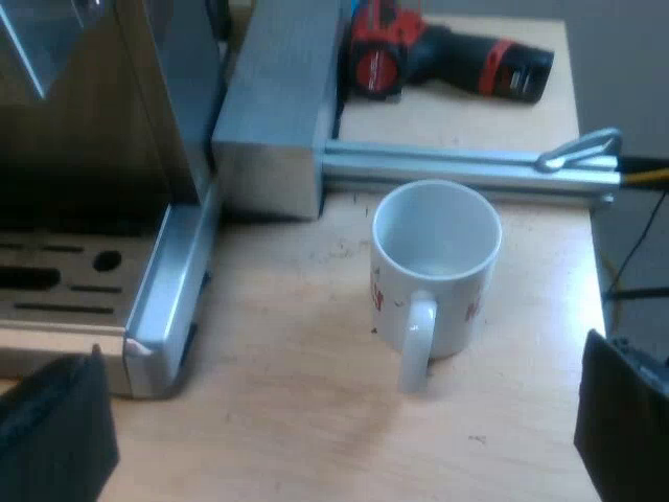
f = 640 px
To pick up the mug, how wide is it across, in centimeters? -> ~7.5 centimetres
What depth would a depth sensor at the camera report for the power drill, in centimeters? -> ~62.1 centimetres
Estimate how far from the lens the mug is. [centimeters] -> ~47.4 centimetres
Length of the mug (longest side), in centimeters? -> ~12.5 centimetres
